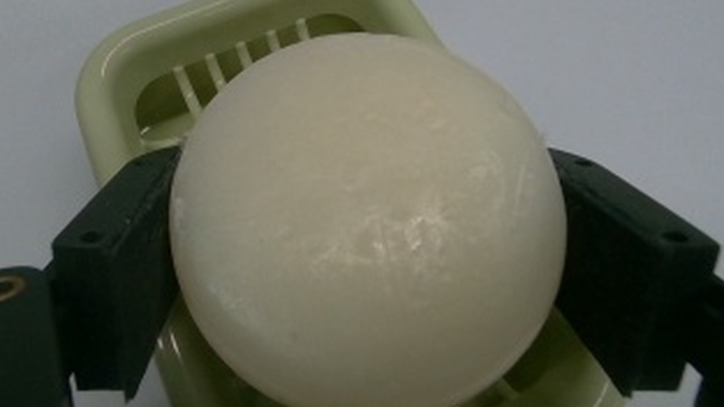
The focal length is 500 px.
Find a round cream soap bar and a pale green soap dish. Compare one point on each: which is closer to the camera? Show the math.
Round cream soap bar: at (368, 211), depth ≈ 6.7 cm
Pale green soap dish: at (165, 63), depth ≈ 12.7 cm
Comparison: 6.7 < 12.7
Closer to the camera: round cream soap bar
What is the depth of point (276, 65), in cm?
8.4
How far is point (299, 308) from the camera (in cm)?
6.5
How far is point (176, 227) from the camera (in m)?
0.075
